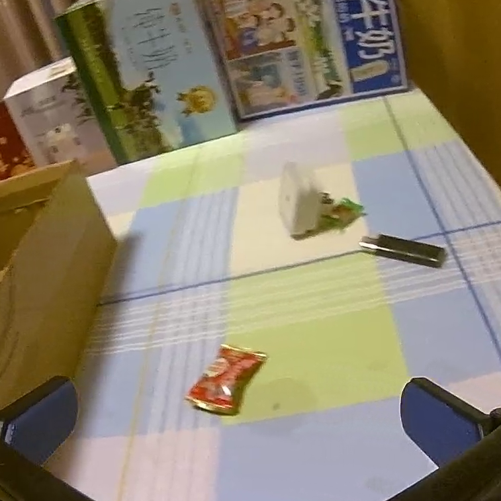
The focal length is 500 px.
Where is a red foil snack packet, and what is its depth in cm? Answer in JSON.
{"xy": [227, 378], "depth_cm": 39.1}
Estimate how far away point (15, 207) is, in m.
0.576
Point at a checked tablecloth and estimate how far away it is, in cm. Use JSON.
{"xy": [307, 308], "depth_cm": 45.2}
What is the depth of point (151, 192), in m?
0.700
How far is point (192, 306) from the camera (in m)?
0.495
